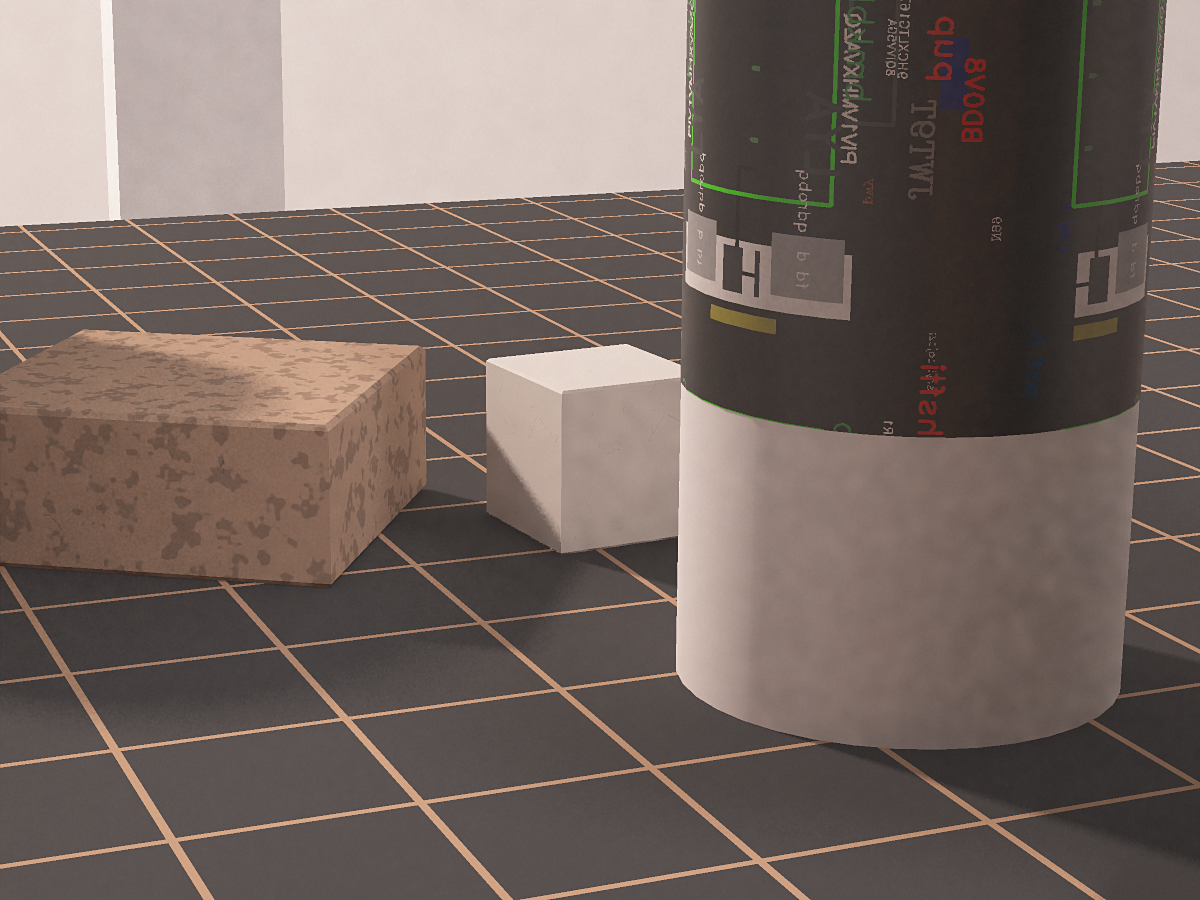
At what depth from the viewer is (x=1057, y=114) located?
0.952 ft

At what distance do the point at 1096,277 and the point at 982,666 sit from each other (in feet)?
0.16

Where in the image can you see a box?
(207, 454)

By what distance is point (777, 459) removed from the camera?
30.5cm

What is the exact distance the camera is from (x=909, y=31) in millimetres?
285

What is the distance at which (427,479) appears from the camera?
428 mm

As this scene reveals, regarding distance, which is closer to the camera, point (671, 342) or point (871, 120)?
point (871, 120)

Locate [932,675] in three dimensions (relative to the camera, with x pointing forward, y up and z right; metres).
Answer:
(0.305, -0.028, 0.041)

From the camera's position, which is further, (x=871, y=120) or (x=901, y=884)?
(x=871, y=120)

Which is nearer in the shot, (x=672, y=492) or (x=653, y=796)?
(x=653, y=796)

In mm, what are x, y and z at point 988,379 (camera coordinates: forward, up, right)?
(296, 8, 46)

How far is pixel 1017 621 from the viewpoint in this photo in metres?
0.30

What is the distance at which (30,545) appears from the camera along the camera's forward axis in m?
0.37

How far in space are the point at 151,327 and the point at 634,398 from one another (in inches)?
7.70

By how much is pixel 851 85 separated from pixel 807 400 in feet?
0.13

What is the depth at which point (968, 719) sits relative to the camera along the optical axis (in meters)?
0.31

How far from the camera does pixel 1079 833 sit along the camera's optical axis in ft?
0.93

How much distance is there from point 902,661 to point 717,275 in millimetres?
53
